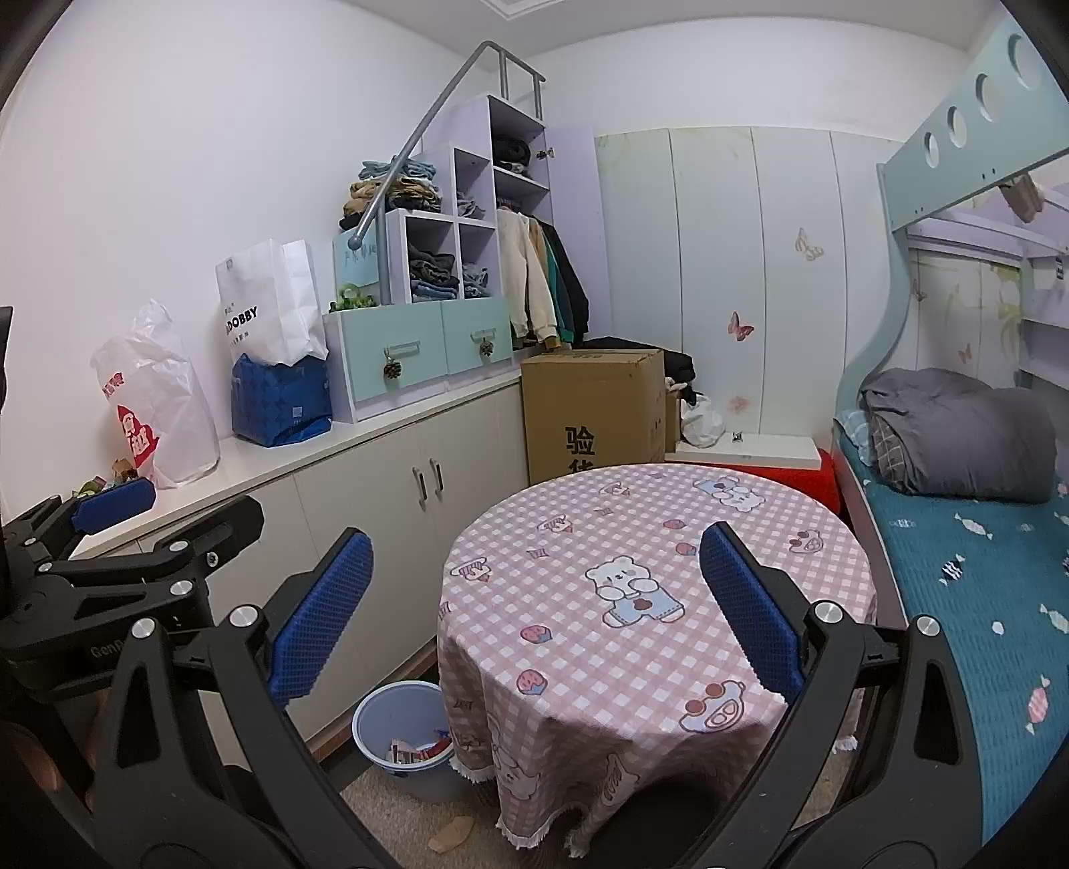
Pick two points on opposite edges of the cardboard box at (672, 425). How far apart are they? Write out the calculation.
True size ≈ 24.9 cm
Opposite edges: (672, 392), (672, 452)
Size in pixels = 452 − 392 = 60 px
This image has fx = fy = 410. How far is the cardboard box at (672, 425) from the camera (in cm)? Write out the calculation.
Depth = focal length × true size ÷ size in pixels = 410 × 24.9 ÷ 60 = 170.2 cm
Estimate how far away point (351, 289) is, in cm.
118.7
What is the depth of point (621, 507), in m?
0.62
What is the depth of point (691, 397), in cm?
172.2
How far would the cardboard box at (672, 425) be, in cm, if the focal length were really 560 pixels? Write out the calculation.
Depth = focal length × true size ÷ size in pixels = 560 × 24.9 ÷ 60 = 232.4 cm
